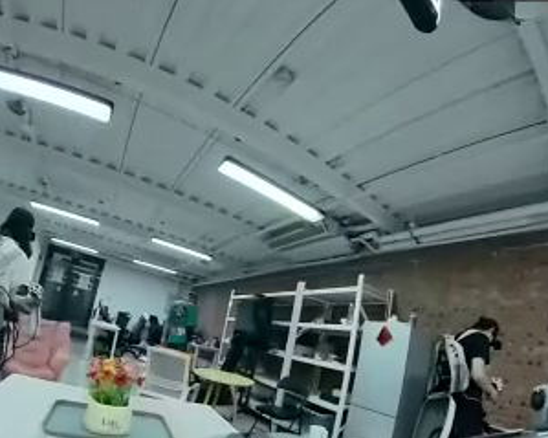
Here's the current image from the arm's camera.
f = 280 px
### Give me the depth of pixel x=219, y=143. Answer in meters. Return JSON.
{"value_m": 2.765}

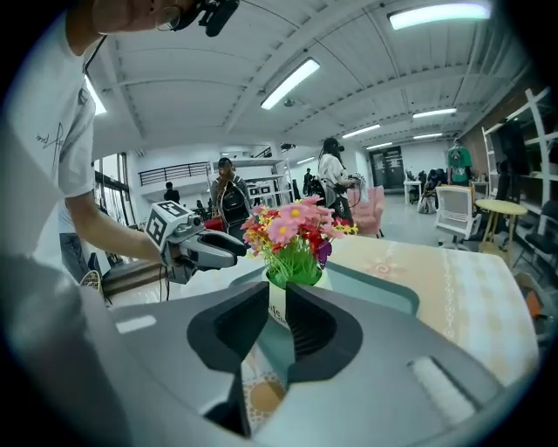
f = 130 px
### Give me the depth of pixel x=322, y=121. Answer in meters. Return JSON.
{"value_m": 3.123}

